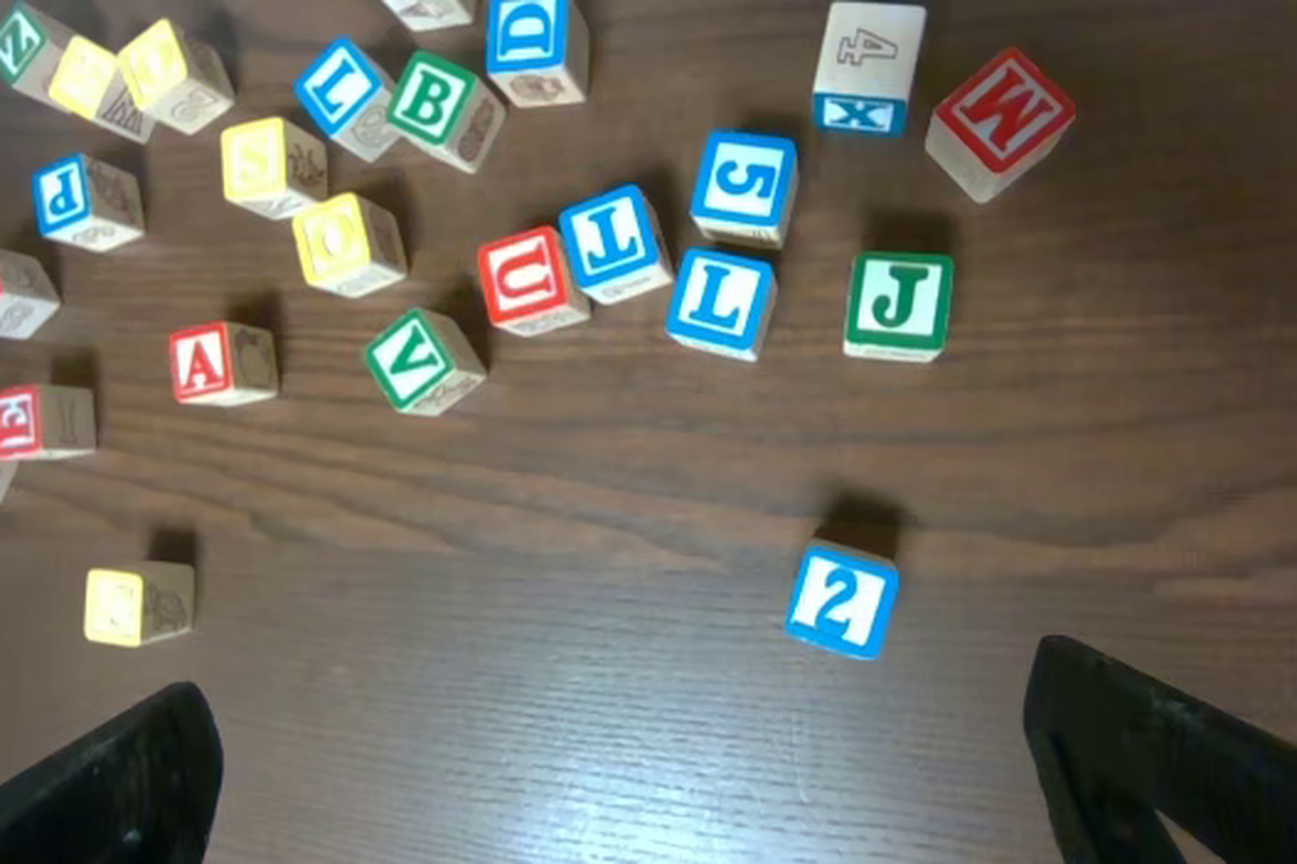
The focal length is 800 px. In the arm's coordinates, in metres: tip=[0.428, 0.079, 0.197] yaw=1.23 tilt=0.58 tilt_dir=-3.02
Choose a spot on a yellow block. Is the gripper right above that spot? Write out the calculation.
Yellow block: pixel (87, 72)
Going straight down, the gripper lands at: (754, 580)
Gap right in the picture ≈ -0.283 m
Gap up in the picture ≈ 0.214 m
Picture right, in the arm's axes = (cos(yaw), sin(yaw)) = (cos(1.23), sin(1.23)) = (0.334, 0.942)
Picture up, in the arm's axes = (-sin(yaw), cos(yaw)) = (-0.942, 0.334)
Move = gap right × picture right + gap up × picture up = -0.283 × (0.334, 0.942) + 0.214 × (-0.942, 0.334) = (-0.296, -0.195) m
New position = tip + move = (0.428, 0.079) + (-0.296, -0.195) = (0.132, -0.116) m
Length of the move = √((-0.296)² + (-0.195)²) = 0.354 m
Lined up (within 0.02 m)? 0.354 ≥ 0.02, so no
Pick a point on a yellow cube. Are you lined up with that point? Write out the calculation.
Yellow cube: pixel (348, 232)
Going straight down, the gripper lands at: (754, 580)
Gap right in the picture ≈ -0.150 m
Gap up in the picture ≈ 0.130 m
Picture right, in the arm's axes = (cos(yaw), sin(yaw)) = (cos(1.23), sin(1.23)) = (0.334, 0.942)
Picture up, in the arm's axes = (-sin(yaw), cos(yaw)) = (-0.942, 0.334)
Move = gap right × picture right + gap up × picture up = -0.150 × (0.334, 0.942) + 0.130 × (-0.942, 0.334) = (-0.173, -0.098) m
New position = tip + move = (0.428, 0.079) + (-0.173, -0.098) = (0.255, -0.019) m
Length of the move = √((-0.173)² + (-0.098)²) = 0.199 m
Lined up (within 0.02 m)? 0.199 ≥ 0.02, so no
